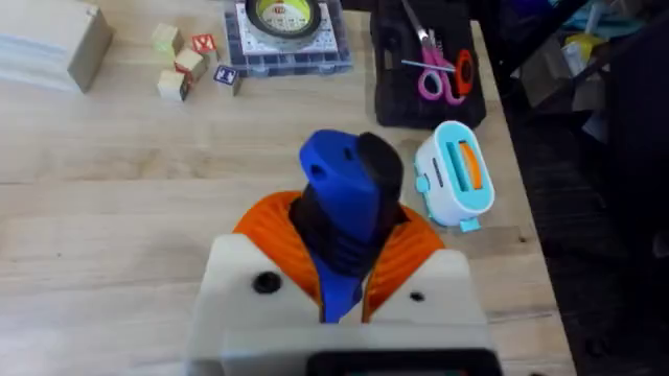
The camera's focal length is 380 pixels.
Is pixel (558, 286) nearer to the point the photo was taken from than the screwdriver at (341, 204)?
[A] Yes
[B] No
B
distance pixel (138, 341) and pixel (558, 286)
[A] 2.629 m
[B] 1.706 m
B
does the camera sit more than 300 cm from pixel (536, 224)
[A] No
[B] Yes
A
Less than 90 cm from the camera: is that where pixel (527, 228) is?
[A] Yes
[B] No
A
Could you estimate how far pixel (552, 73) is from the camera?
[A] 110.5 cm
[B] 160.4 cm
B
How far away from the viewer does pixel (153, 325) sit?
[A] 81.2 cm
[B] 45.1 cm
B
